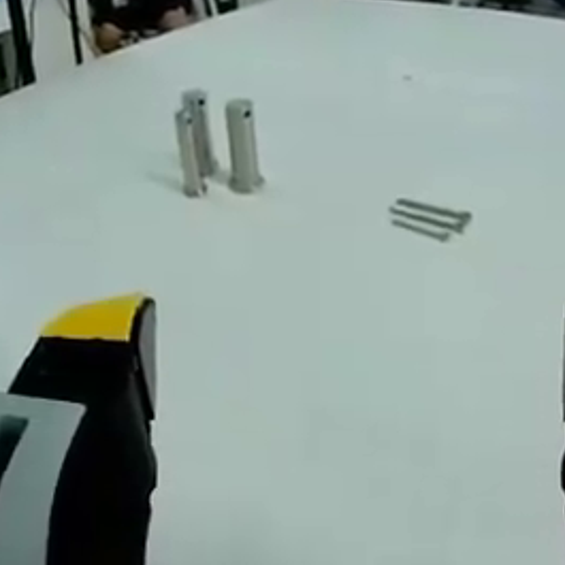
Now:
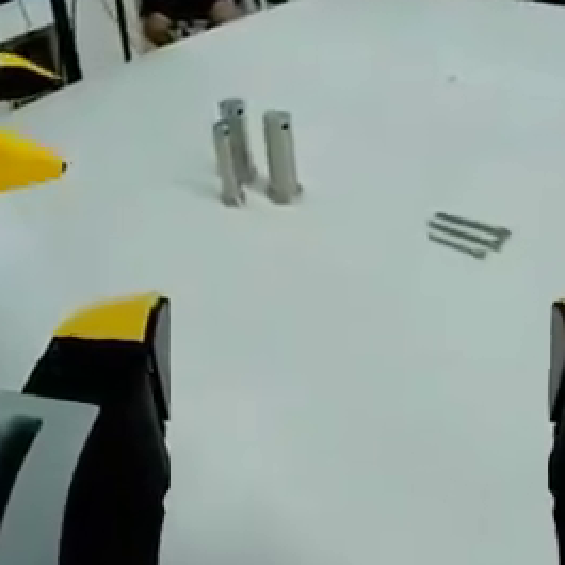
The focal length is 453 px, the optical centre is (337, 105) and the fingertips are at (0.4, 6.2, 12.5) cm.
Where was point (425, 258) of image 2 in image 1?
[391, 243]
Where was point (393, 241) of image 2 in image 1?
[358, 229]
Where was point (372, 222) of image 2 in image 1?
[335, 210]
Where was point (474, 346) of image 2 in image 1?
[447, 325]
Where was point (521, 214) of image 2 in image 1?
[481, 202]
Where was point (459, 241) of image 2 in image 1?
[422, 226]
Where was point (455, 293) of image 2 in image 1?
[423, 278]
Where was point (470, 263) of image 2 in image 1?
[434, 246]
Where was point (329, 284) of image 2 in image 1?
[297, 270]
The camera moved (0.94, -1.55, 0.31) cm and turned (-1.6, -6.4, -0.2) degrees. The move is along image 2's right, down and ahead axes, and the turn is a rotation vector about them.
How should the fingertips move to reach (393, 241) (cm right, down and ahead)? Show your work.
Match in image 1: (358, 229)
Lens distortion: too large to triangulate
Estimated depth ≈ 28.0 cm
Right of the camera ≈ 3.6 cm
Down from the camera ≈ 8.8 cm
Offset = (right, down, depth) − fingertips = (3.6, 8.8, 28.0) − (0.4, 6.2, 12.5) = (3.2, 2.6, 15.5) cm
Would closing now pinch that exact spot? no
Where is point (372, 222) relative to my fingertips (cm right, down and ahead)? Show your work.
Match in image 1: (335, 210)
Lens distortion: small
Without the rotation = (335, 210) rotated by (1.6, 6.4, 0.2) degrees = (385, 197)
Disparity in y = 197 − 222 = -25 px
Pixels from centre = 197 − 105 = 92 px
Depth = (focal length × move down − pixels from centre × move ahead) / disparity = (453 × (-1.55) − 92 × 0.31) / (-25) = (-702.15 − 28.52) / (-25) = -730.67 / (-25) = 29.2 cm
Right of the camera ≈ 2.3 cm
Down from the camera ≈ 7.8 cm
Offset = (right, down, depth) − fingertips = (2.3, 7.8, 29.2) − (0.4, 6.2, 12.5) = (1.9, 1.6, 16.7) cm
Would closing now pinch that exact spot? no
